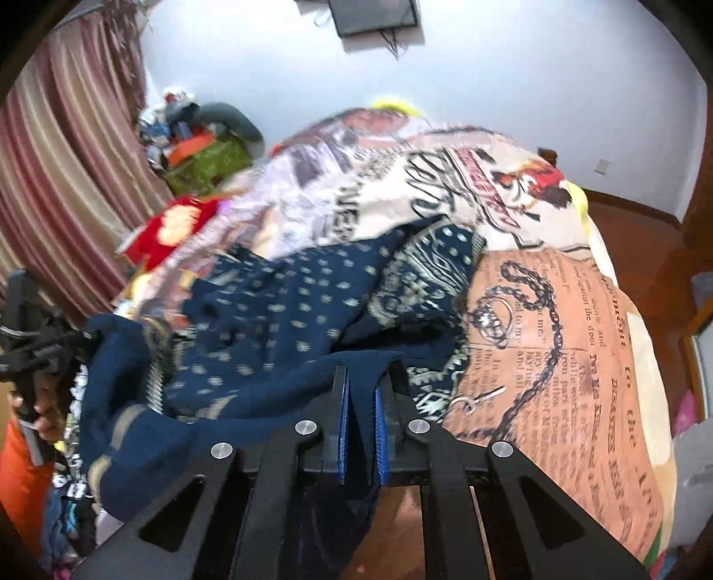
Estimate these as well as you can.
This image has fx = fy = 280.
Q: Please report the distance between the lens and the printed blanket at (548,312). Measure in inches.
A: Approx. 8.6in
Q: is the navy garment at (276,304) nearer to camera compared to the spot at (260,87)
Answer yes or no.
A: Yes
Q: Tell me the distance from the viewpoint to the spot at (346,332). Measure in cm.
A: Approx. 24.6cm
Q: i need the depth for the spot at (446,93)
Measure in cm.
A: Approx. 105.1cm
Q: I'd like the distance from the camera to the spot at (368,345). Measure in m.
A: Approx. 0.241m
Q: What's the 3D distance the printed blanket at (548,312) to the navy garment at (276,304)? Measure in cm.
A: Approx. 28.3cm
